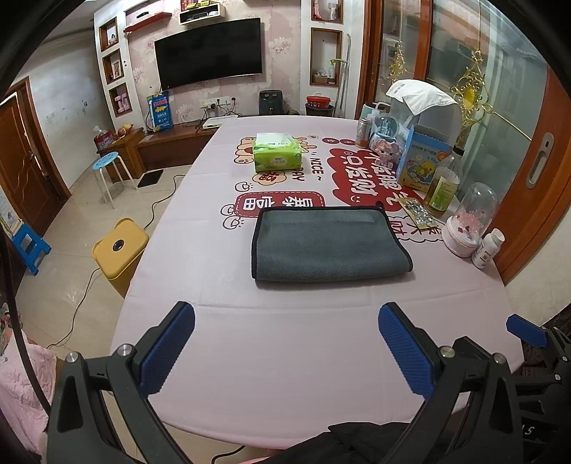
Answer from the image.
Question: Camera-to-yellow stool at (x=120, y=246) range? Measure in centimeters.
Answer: 81.7 centimetres.

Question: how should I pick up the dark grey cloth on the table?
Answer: Pinch it at an edge or corner and lift slowly, since it's lying flat and will droop.

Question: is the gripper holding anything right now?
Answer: No, the blue-tipped jaws are open with nothing between them.

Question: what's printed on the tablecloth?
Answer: It has red and orange cartoon-style graphics with lettering toward the far end.

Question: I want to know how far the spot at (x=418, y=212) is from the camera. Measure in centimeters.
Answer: 49.3 centimetres.

